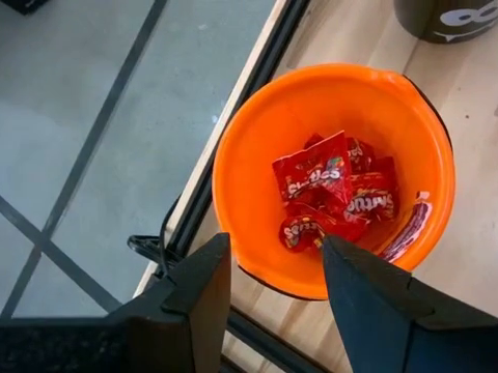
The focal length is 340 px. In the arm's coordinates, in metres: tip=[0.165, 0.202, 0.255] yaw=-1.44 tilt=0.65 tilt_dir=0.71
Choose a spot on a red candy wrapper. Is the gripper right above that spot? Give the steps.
Red candy wrapper: at (312, 172)
Spot straight below the gripper: (356, 251)
Offset right in the picture ~ -0.025 m
Offset up in the picture ~ 0.068 m
Picture right, in the arm's axes = (cos(yaw), sin(yaw)) = (cos(-1.44), sin(-1.44)) = (0.130, -0.991)
Picture up, in the arm's axes = (-sin(yaw), cos(yaw)) = (0.991, 0.130)
Move = offset right * picture right + offset up * picture up = -0.025 * (0.130, -0.991) + 0.068 * (0.991, 0.130) = (0.064, 0.034) m
New position = tip + move = (0.165, 0.202) + (0.064, 0.034) = (0.229, 0.236) m
Distance to move = sqrt(0.064**2 + 0.034**2) = 0.072 m
Lined up (within 0.02 m)? 0.072 >= 0.02, so no
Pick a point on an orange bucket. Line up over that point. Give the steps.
Orange bucket: at (326, 98)
Spot straight below the gripper: (356, 251)
Offset right in the picture ~ -0.006 m
Offset up in the picture ~ 0.122 m
Picture right, in the arm's axes = (cos(yaw), sin(yaw)) = (cos(-1.44), sin(-1.44)) = (0.130, -0.991)
Picture up, in the arm's axes = (-sin(yaw), cos(yaw)) = (0.991, 0.130)
Move = offset right * picture right + offset up * picture up = -0.006 * (0.130, -0.991) + 0.122 * (0.991, 0.130) = (0.120, 0.022) m
New position = tip + move = (0.165, 0.202) + (0.120, 0.022) = (0.285, 0.224) m
Distance to move = sqrt(0.120**2 + 0.022**2) = 0.122 m
Already lined up (within 0.02 m)? 0.122 >= 0.02, so no
